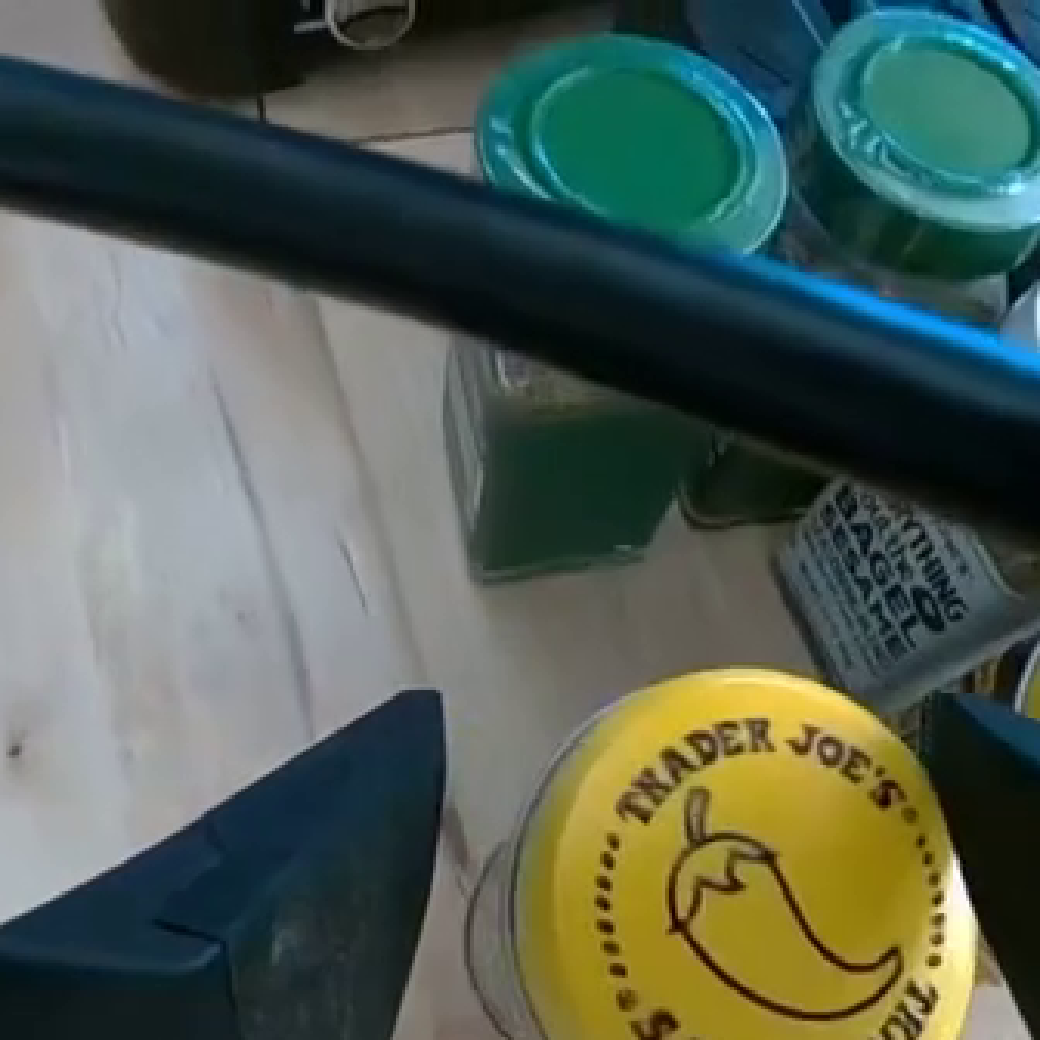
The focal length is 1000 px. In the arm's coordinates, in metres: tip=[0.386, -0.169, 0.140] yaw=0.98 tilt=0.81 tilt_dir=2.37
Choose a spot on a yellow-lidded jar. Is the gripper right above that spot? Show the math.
Yellow-lidded jar: pixel (784, 908)
Spot straight below the gripper: (690, 731)
Gap right in the image ≈ 0.006 m
Gap up in the image ≈ -0.019 m
Image right, in the arm's axes = (cos(yaw), sin(yaw)) = (cos(0.98), sin(0.98)) = (0.557, 0.830)
Image up, in the arm's axes = (-sin(yaw), cos(yaw)) = (-0.830, 0.557)
Move = gap right × image right + gap up × image up = 0.006 × (0.557, 0.830) + (-0.019) × (-0.830, 0.557) = (0.019, -0.006) m
Target = tip + move = (0.386, -0.169) + (0.019, -0.006) = (0.405, -0.175) m
Length of the move = √(0.019² + (-0.006)²) = 0.01992 m
Lined up (within 0.02 m)? 0.01992 < 0.02, so yes
